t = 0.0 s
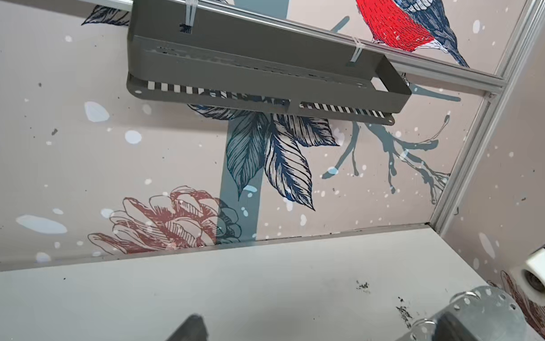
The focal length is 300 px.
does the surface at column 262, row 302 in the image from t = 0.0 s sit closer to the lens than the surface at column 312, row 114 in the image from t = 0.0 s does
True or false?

False.

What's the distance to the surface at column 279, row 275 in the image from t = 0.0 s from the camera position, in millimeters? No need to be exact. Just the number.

612

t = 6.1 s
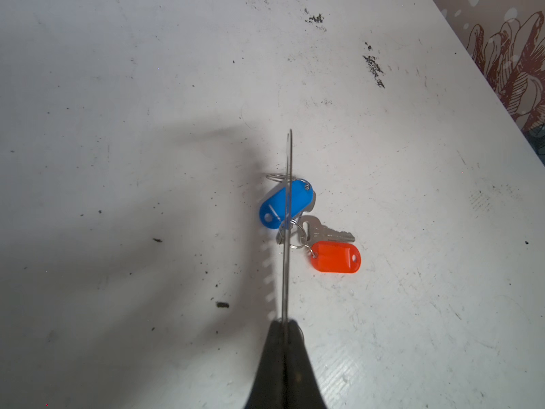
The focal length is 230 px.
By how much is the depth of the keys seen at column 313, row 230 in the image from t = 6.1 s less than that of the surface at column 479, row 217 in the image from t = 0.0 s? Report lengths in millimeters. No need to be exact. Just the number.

573

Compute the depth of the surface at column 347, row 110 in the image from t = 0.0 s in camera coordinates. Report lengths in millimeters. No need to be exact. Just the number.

472

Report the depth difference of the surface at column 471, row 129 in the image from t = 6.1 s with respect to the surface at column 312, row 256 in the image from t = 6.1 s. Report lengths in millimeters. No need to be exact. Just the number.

152

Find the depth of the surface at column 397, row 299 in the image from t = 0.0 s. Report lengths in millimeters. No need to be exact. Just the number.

599

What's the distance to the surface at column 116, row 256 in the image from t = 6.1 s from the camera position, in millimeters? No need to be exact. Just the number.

137

